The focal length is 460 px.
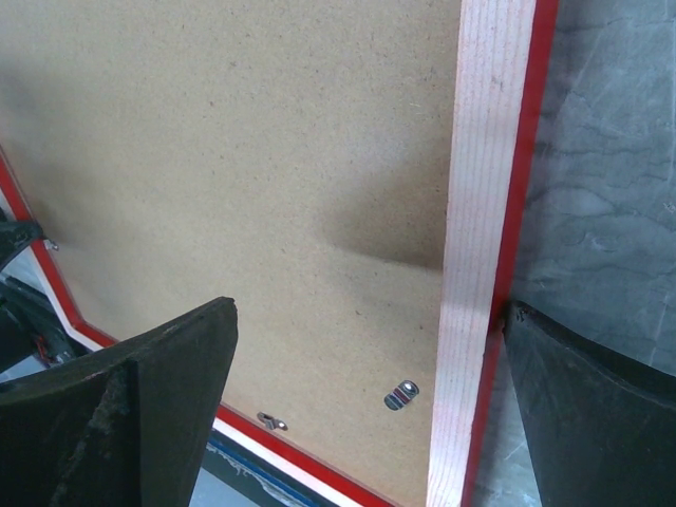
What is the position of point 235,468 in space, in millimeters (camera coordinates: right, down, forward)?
(-80, 168, 368)

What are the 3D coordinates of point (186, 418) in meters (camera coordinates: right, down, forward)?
(-0.037, 0.041, 0.117)

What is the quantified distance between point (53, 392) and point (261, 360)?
17.2cm

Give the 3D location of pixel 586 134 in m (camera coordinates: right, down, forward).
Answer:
(0.062, -0.030, 0.108)

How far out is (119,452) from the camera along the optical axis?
90 millimetres

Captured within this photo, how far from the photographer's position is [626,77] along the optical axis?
9.7 centimetres

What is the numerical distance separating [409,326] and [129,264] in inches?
7.39

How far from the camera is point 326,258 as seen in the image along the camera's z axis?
0.179 metres

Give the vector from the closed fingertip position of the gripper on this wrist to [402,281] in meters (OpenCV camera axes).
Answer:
(0.013, -0.008, 0.011)

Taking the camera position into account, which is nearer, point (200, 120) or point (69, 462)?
point (69, 462)

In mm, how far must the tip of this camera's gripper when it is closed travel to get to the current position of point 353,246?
28

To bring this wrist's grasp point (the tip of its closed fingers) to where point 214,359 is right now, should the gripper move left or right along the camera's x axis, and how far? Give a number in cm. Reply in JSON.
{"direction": "left", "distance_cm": 4.5}

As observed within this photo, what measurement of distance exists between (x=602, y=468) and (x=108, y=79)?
0.227 meters

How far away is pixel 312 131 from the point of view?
0.154 metres

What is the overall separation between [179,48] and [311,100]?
0.062 metres

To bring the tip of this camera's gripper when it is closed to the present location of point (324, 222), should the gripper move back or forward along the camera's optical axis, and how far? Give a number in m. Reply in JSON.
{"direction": "forward", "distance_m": 0.021}

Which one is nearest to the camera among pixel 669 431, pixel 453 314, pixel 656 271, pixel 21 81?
pixel 669 431

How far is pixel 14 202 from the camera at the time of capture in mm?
323

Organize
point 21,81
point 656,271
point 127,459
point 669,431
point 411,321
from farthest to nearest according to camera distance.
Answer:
point 21,81, point 411,321, point 656,271, point 127,459, point 669,431

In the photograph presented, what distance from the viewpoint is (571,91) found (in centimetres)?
10.6

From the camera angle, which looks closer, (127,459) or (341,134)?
(127,459)

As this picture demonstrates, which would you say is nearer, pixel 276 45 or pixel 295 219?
pixel 276 45

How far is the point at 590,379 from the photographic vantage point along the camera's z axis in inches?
3.21

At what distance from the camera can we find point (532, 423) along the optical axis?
0.380 feet

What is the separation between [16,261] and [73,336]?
0.109 meters

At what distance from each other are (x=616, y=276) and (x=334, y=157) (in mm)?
94

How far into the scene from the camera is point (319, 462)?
0.863ft
